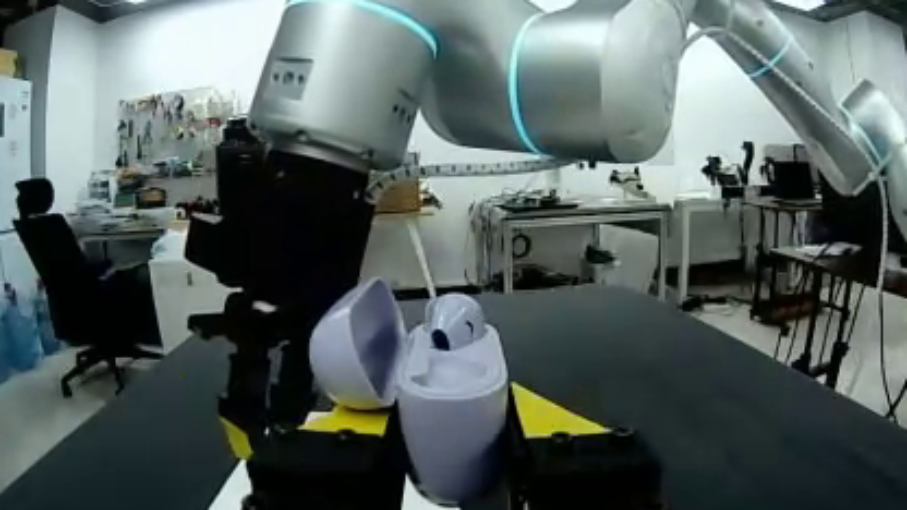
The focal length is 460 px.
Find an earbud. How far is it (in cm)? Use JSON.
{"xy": [456, 321], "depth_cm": 11.1}
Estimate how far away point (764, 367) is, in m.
0.383
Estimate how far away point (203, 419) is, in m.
0.341
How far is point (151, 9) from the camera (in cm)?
290.0
